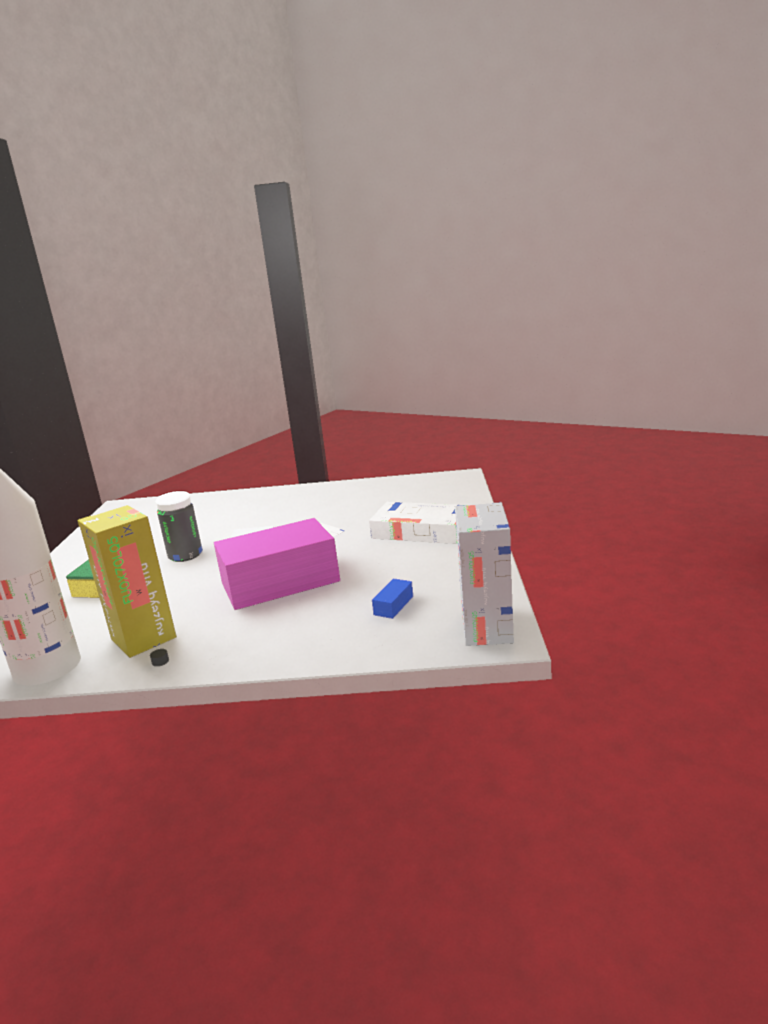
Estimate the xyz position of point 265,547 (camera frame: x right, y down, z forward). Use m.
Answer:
(-0.183, 0.055, 1.084)

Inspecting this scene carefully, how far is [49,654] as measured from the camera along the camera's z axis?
92.2 cm

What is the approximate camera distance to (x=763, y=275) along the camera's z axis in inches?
129.18

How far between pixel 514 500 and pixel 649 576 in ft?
2.76

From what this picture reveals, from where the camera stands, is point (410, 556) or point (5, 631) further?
point (410, 556)

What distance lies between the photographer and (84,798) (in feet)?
5.24

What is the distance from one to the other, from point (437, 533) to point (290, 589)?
28.1cm

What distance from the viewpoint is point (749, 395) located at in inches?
137.62

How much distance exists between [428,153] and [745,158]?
1.65 m

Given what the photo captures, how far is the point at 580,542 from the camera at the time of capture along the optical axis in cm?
258.7

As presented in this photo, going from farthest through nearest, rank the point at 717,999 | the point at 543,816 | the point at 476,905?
the point at 543,816, the point at 476,905, the point at 717,999

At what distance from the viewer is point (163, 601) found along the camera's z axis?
0.98 metres

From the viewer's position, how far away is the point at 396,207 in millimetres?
4190

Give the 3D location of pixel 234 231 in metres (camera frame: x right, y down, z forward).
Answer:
(-0.855, -1.604, 4.012)

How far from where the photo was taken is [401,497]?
1.45 m

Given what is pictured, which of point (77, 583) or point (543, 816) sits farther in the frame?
point (543, 816)

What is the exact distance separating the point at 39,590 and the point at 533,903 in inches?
38.71
